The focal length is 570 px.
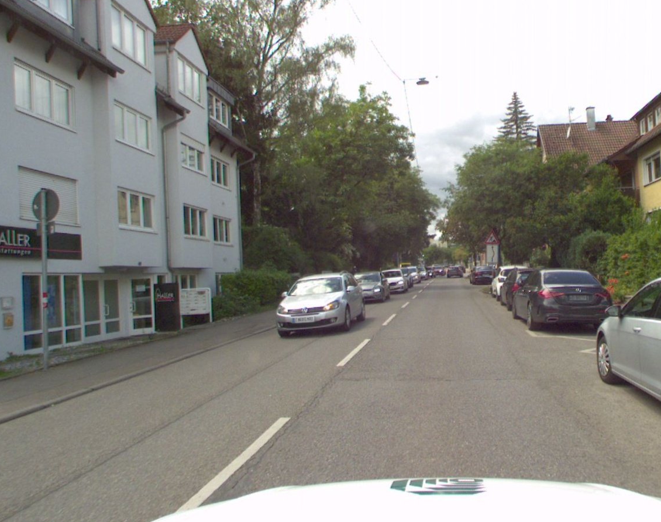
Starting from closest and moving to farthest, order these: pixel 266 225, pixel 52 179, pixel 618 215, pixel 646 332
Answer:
pixel 646 332 → pixel 52 179 → pixel 618 215 → pixel 266 225

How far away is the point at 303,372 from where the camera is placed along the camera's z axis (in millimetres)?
8720

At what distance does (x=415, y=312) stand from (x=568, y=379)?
1123 centimetres

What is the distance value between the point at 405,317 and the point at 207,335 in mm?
5513

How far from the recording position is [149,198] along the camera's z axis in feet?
67.0

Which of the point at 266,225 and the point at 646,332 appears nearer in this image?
the point at 646,332

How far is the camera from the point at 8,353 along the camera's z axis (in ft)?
48.0

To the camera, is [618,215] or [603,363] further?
[618,215]

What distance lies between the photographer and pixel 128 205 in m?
19.1

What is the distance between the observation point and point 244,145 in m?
29.3

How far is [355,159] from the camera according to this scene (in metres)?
40.2

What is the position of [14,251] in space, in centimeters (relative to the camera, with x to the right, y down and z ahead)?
(-718, -22, 1484)

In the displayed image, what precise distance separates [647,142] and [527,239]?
7738 mm

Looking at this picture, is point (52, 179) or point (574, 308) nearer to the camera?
point (574, 308)

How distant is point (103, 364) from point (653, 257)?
1434cm

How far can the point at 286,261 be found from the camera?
31005mm

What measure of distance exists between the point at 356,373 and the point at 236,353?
4.23 meters

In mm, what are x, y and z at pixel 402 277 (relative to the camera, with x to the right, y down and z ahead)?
(4526, 982, 33789)

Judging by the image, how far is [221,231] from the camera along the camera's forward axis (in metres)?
28.1

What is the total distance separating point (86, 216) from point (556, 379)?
14.7 m

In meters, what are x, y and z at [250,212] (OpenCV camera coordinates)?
(-4.74, -3.02, 37.48)

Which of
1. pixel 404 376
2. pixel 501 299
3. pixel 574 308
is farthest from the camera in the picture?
pixel 501 299

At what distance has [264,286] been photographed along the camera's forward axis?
80.1ft
